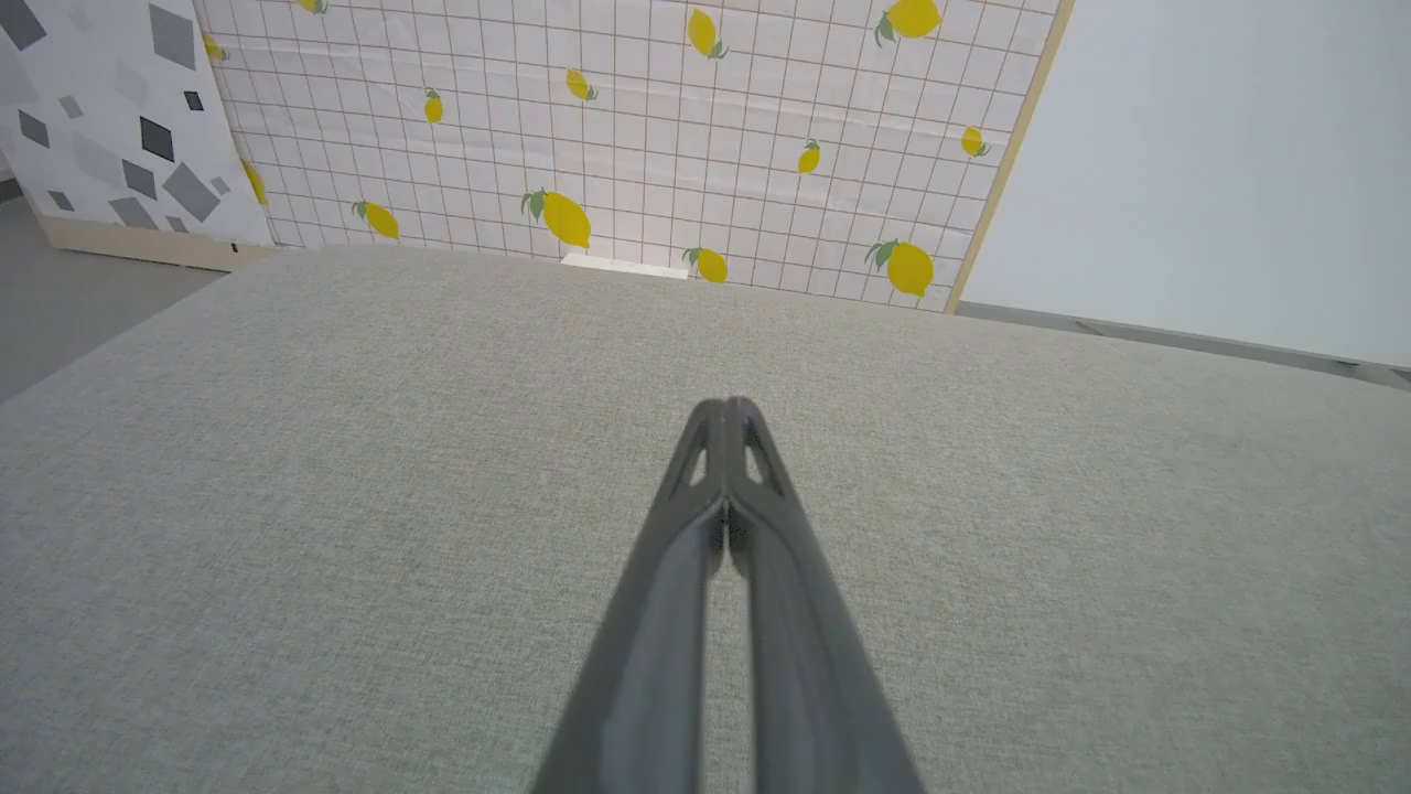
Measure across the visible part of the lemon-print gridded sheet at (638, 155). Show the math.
True size ≈ 128.6 cm
Endpoints: (243, 155), (1004, 155)
Apparent size = 1004 - 243 = 761 px
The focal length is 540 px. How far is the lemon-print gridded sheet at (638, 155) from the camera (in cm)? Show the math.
Distance = focal length · true size / apparent size = 540 · 128.6 / 761 = 91.3 cm
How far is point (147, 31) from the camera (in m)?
0.814
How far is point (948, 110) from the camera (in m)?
0.788
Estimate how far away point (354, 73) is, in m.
0.838
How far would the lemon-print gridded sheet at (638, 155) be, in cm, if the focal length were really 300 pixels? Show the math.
Distance = focal length · true size / apparent size = 300 · 128.6 / 761 = 50.7 cm
